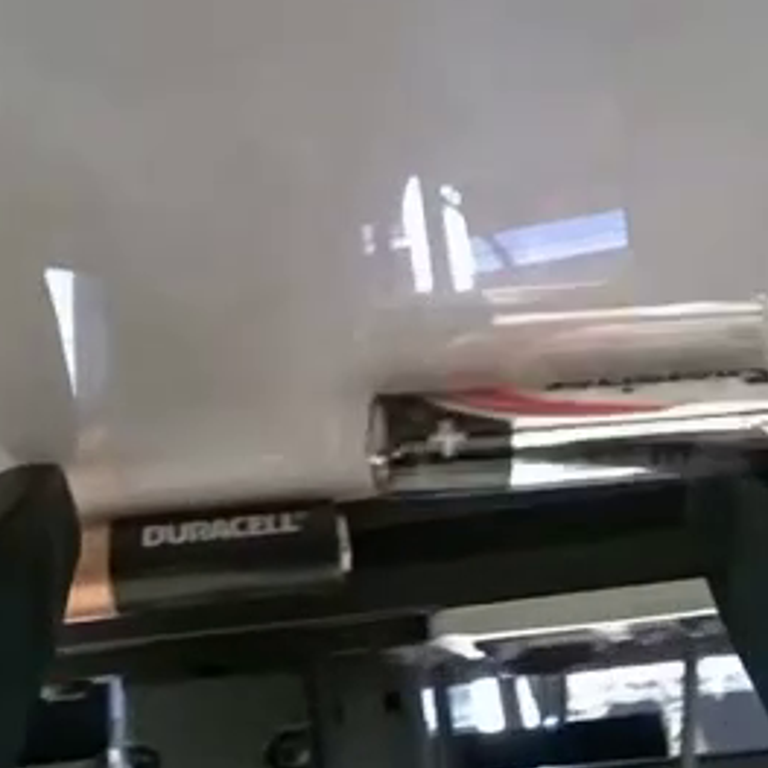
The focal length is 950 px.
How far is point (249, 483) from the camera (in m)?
0.111
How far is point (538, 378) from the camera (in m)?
0.094
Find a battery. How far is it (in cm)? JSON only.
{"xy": [667, 424], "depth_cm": 9.3}
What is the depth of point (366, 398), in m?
0.095
